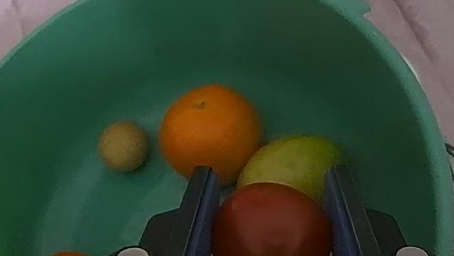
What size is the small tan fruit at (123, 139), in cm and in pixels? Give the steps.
Real size ≈ 2.6 cm
Opposite edges: (123, 121), (123, 173)
Size in the image = 173 - 121 = 52 px
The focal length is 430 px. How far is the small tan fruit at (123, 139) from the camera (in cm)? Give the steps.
Distance from the camera = focal length · real size / size in the image = 430 · 2.6 / 52 = 21.5 cm
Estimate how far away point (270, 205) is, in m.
0.101
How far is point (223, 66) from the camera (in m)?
0.203
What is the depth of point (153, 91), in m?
0.215
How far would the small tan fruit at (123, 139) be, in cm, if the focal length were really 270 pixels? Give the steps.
Distance from the camera = focal length · real size / size in the image = 270 · 2.6 / 52 = 13.5 cm
